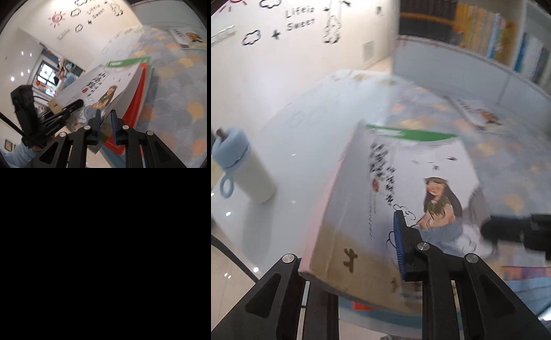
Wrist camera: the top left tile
From where the camera stands, is the spot at (102, 28) or the spot at (129, 52) closer?

the spot at (129, 52)

What's the distance from my viewpoint to the spot at (73, 49)? Measure in centimetres.

121.3 centimetres

Let me know the depth of the spot at (143, 55). Measure in centimetres.

26.1 centimetres

How far are the spot at (136, 30) and the spot at (160, 36) from each other? Measure in centimetres.

23.9 centimetres

Give an estimate of the distance between the spot at (143, 55) and the spot at (129, 52). Measure in centimetres.

9.8 centimetres

In terms of distance from the camera, by what margin does the spot at (136, 30) exceed the spot at (160, 36)? Measure in centimetres.

17.0 centimetres

What's the z-distance of the spot at (105, 33) from the camera? Measure in centimetres.

136.9 centimetres

